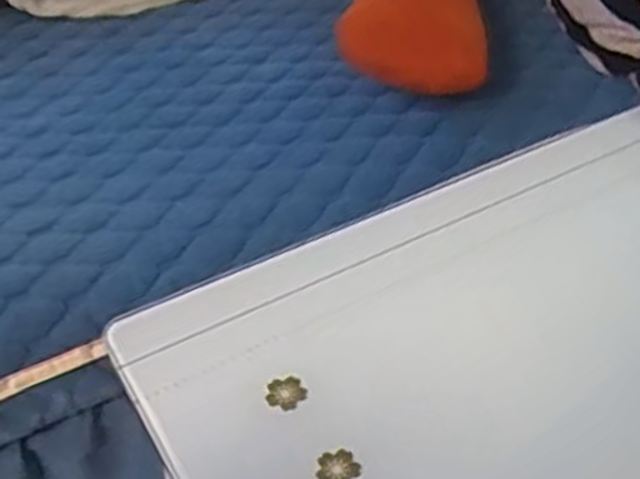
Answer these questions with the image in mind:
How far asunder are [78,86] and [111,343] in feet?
1.281

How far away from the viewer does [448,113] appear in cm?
83.8

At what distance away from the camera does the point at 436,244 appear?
689mm

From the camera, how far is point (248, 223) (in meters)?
0.777

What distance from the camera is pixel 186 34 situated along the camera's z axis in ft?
3.302

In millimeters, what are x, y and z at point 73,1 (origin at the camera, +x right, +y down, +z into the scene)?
(-268, -264, 1062)

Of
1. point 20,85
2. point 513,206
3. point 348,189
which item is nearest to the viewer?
point 513,206

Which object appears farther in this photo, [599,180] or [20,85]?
[20,85]

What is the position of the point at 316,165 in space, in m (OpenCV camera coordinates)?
(-0.001, -0.065, 0.809)

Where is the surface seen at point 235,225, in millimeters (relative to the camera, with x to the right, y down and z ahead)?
(-68, -12, 776)

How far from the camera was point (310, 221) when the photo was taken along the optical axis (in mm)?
773

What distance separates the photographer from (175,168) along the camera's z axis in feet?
2.713

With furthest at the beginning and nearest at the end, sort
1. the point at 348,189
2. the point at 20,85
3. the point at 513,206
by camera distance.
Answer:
1. the point at 20,85
2. the point at 348,189
3. the point at 513,206

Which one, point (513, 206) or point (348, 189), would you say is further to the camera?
point (348, 189)

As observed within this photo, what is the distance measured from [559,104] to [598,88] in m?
0.052

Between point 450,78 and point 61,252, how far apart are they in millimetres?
373

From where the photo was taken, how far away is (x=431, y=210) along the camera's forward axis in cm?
72.2

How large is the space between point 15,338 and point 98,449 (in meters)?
0.114

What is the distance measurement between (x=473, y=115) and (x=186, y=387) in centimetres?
38.7

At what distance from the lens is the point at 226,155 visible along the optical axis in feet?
2.734

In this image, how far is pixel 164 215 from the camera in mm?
783

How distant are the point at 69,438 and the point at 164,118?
0.317m

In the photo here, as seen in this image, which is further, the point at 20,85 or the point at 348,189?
the point at 20,85
